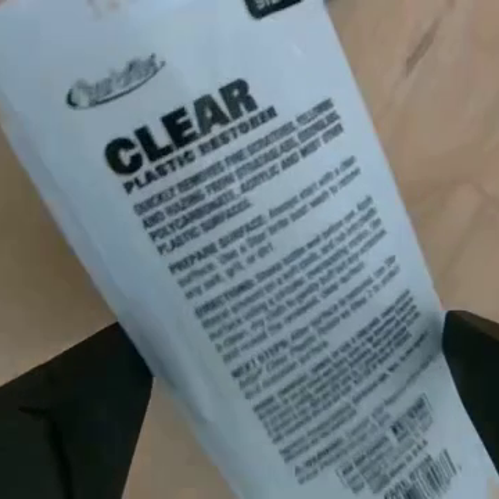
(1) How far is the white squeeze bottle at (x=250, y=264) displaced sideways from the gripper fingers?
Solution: 1.3 centimeters to the left or so.
